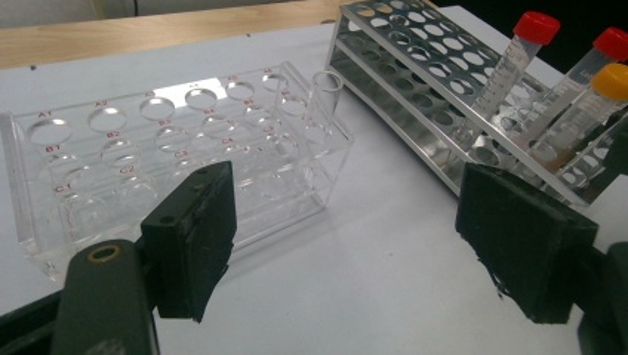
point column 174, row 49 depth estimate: 0.32 m
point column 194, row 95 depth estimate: 0.18 m
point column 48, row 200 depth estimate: 0.13 m
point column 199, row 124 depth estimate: 0.17 m
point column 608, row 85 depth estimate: 0.18 m
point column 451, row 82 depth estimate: 0.24 m
